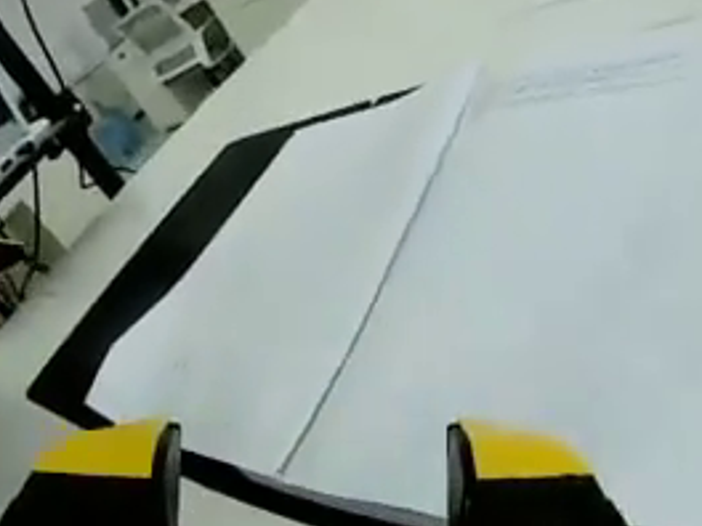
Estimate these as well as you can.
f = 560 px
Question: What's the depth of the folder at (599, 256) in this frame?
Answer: 201mm

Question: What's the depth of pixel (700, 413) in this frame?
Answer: 136mm

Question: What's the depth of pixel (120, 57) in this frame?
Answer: 3287mm

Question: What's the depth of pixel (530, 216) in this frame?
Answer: 239mm

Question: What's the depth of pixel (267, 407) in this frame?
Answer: 236mm

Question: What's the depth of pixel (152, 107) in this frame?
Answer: 3487mm

